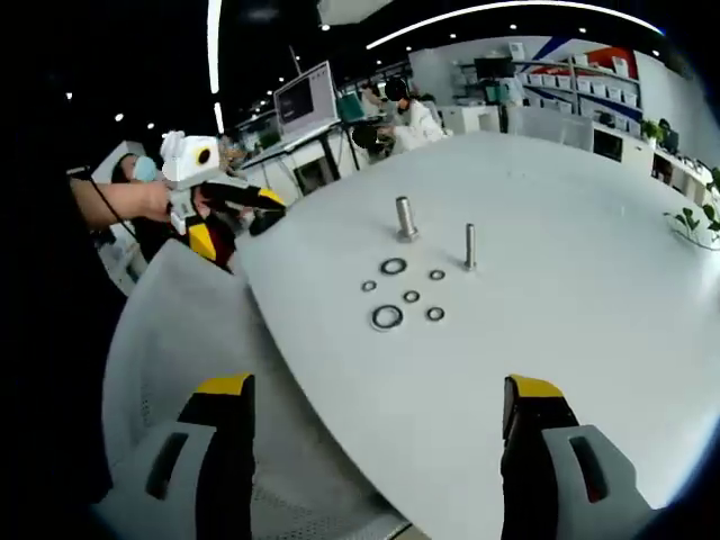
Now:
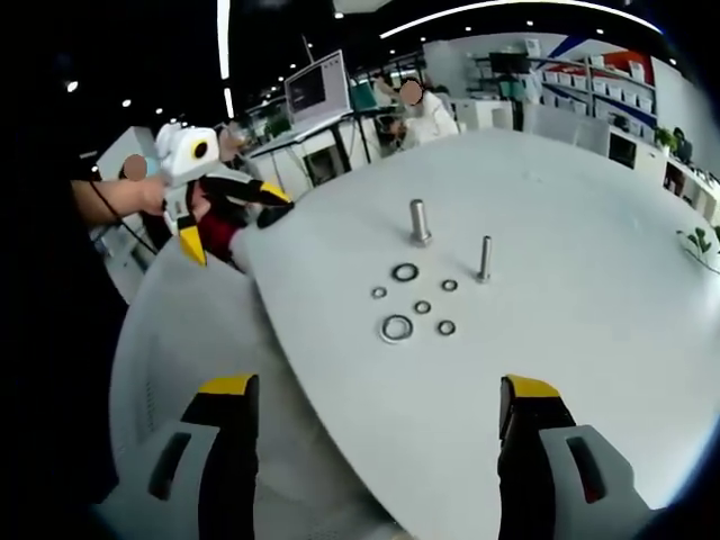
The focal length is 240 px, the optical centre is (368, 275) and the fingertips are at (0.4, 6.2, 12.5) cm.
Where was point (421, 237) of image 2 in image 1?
[408, 233]
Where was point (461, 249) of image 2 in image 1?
[448, 241]
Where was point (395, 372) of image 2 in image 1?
[387, 359]
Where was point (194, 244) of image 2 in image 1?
[203, 239]
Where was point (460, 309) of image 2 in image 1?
[448, 296]
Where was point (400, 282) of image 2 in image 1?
[389, 275]
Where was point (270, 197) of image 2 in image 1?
[267, 202]
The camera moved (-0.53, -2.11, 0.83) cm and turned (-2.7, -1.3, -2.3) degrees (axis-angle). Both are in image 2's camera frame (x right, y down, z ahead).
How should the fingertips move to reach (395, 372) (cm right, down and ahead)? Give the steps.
Same point in image 1: (387, 359)
Lens distortion: too large to triangulate
Depth ≈ 20.5 cm
Right of the camera ≈ 2.5 cm
Down from the camera ≈ 8.9 cm
From the fingertips = (right, down, depth) − fingertips = (2.5, 8.9, 20.5) − (0.4, 6.2, 12.5) = (2.1, 2.7, 8.0) cm
Is that point where the fingertips would close? no
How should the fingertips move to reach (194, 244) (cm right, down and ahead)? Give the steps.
Same point in image 1: (203, 239)
Lens distortion: too large to triangulate
Depth ≈ 19.6 cm
Right of the camera ≈ -17.7 cm
Down from the camera ≈ -3.1 cm
From the fingertips = (right, down, depth) − fingertips = (-17.7, -3.1, 19.6) − (0.4, 6.2, 12.5) = (-18.1, -9.3, 7.1) cm
Is that point where the fingertips would close? no
